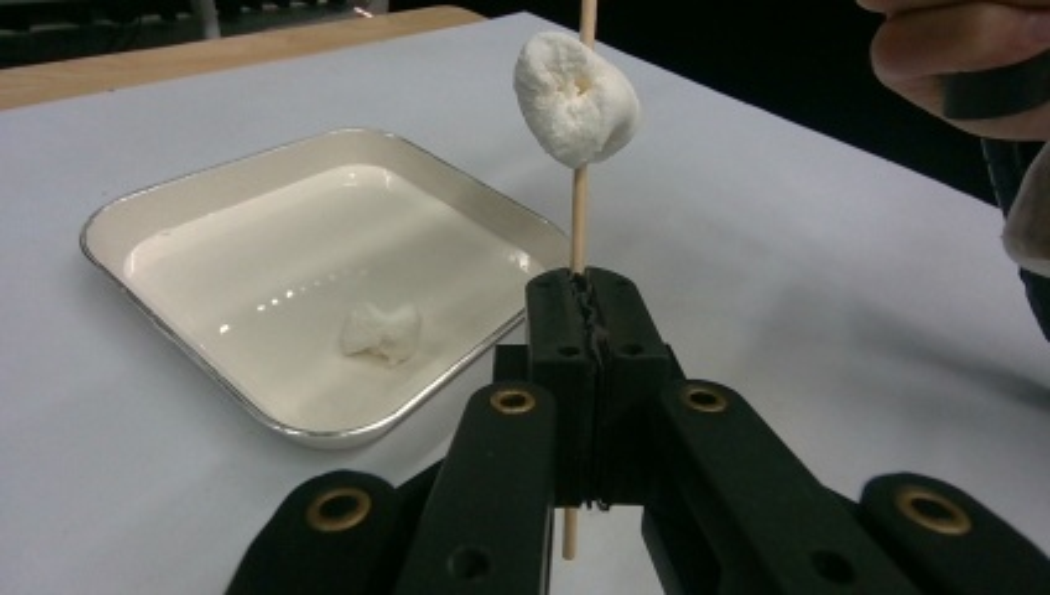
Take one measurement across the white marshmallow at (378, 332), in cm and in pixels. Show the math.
Physical size: about 2.7 cm
Opposite edges: (343, 331), (420, 335)
Size in pixels = sqrt((420 - 343)^2 + (335 - 331)^2) = 77 px
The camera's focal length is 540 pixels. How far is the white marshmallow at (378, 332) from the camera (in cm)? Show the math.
Depth = focal length * physical size / size in pixels = 540 * 2.7 / 77 = 18.9 cm
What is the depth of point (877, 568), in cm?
4.8
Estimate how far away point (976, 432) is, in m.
0.231
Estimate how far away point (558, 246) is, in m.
0.248
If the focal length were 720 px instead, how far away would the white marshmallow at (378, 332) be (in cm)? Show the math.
Depth = focal length * physical size / size in pixels = 720 * 2.7 / 77 = 25.2 cm
